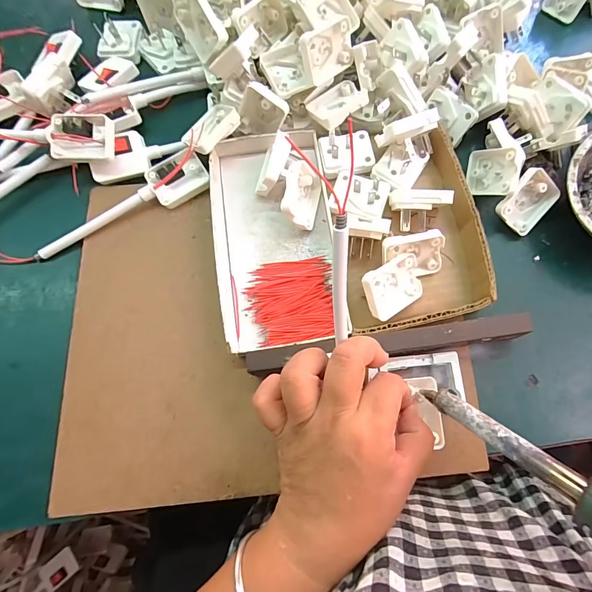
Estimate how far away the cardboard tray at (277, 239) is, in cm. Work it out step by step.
Edges: (213, 241), (487, 241)
Physical span ≈ 22.4 cm
Span in the image = 487 − 213 = 274 px
Focal length ≈ 370 px
Depth = focal length × physical span ÷ span in the image = 370 × 22.4 ÷ 274 = 30.2 cm
